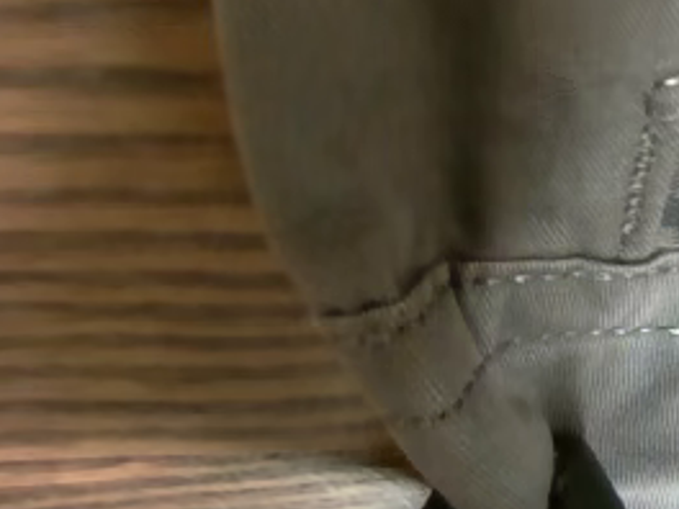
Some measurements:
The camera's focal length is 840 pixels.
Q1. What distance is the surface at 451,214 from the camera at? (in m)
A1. around 0.083 m

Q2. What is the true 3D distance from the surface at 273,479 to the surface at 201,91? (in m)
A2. around 0.045 m

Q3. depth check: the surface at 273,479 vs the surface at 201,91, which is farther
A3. the surface at 273,479

